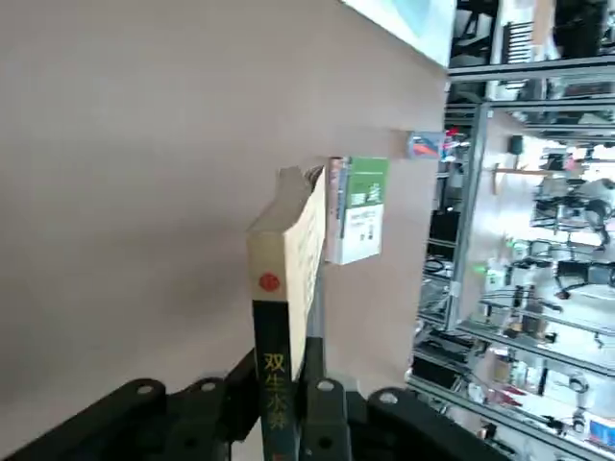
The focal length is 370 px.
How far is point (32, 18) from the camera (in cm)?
35.3
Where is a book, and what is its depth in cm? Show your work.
Pixel: (357, 184)
Edges: (354, 261), (359, 158)
Size in the image = sqrt((359 - 354)^2 + (261 - 158)^2) = 103 px
Physical size: about 23.8 cm
Depth = focal length * physical size / size in the image = 370 * 23.8 / 103 = 85.5 cm
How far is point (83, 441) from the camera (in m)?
0.08
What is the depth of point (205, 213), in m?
0.56
